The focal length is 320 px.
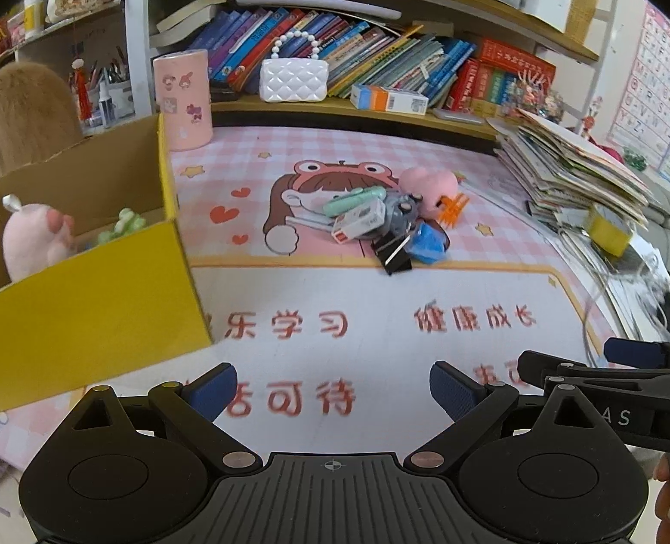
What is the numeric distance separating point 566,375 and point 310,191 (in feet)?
1.131

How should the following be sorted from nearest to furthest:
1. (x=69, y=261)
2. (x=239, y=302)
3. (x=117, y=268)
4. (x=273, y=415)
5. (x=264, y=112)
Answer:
(x=69, y=261) < (x=117, y=268) < (x=273, y=415) < (x=239, y=302) < (x=264, y=112)

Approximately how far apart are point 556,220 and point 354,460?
53.3 centimetres

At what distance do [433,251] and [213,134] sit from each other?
1.420 ft

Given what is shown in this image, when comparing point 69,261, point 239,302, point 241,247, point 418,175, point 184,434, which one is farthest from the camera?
point 418,175

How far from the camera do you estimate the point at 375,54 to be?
0.520 metres

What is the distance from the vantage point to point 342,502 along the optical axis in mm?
46

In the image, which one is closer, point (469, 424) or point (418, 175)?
point (469, 424)

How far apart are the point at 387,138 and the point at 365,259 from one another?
0.341m

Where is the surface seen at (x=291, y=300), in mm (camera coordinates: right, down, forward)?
(-37, 24, 269)

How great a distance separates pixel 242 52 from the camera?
50.4cm

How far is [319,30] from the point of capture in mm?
486

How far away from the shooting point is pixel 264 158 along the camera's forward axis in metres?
0.449

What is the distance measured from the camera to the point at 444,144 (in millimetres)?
598

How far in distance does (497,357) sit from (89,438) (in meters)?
0.283

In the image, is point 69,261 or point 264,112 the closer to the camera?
point 69,261

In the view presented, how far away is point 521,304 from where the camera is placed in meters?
0.296

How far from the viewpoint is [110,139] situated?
0.828ft

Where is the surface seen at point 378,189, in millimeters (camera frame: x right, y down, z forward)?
(46, -86, 326)

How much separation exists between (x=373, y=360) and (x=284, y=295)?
0.094 meters

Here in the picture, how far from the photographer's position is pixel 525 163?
0.474m

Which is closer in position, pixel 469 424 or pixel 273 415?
pixel 469 424

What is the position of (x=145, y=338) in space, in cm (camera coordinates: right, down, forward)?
(-12.8, 4.3, 18.6)
